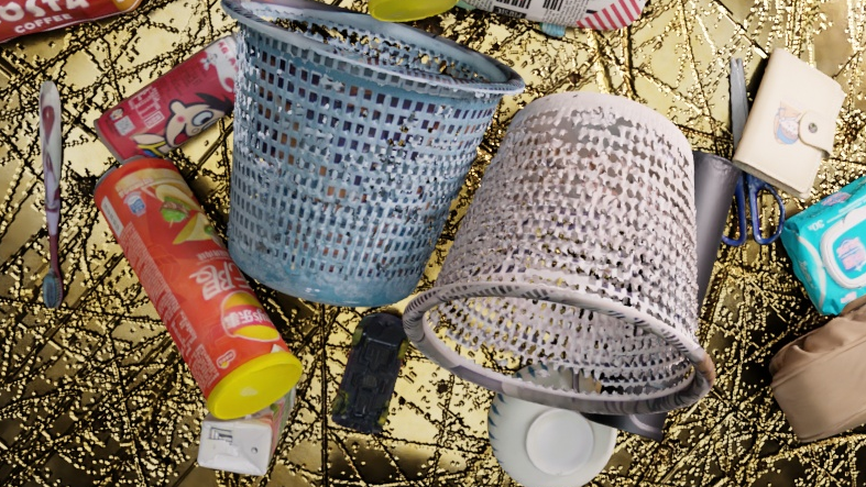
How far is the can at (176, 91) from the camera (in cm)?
81.5
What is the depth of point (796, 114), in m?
0.883
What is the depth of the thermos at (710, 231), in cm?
85.8
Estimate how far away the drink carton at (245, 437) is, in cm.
81.5
